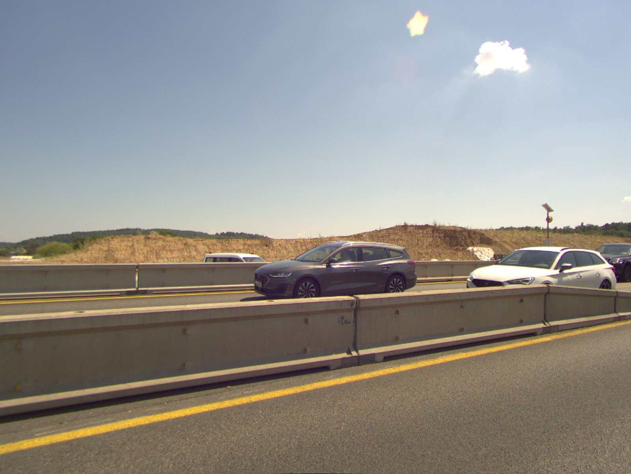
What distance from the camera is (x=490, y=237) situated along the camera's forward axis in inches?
2502

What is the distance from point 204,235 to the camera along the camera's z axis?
57.8 metres

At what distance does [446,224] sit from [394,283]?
60145 mm

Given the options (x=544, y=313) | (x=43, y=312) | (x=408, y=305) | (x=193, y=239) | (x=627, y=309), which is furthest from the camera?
(x=193, y=239)

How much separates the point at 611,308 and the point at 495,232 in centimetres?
6330

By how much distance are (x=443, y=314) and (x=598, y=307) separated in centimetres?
435

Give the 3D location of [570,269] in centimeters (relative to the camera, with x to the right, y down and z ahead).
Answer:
(616, 76, 931)

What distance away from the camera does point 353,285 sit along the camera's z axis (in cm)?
987

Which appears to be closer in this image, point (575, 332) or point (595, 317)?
point (575, 332)

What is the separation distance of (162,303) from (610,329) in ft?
28.7

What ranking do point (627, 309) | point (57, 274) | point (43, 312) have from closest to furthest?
point (43, 312), point (627, 309), point (57, 274)

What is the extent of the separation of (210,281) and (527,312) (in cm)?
818

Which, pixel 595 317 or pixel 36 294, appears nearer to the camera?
pixel 595 317

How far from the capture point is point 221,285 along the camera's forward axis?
11.5m

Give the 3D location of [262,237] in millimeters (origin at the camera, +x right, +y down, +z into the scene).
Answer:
(-8301, 100, 60978)

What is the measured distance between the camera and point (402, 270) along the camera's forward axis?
421 inches

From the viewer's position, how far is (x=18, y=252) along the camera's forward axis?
50579mm

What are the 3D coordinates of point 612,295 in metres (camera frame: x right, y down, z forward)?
(6.18, 1.17, 8.03)

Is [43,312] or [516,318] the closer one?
[516,318]

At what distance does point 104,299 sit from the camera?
29.7 feet

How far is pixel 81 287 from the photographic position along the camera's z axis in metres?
9.82

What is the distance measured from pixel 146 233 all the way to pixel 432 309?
5425 centimetres

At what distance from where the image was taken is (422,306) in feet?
17.7
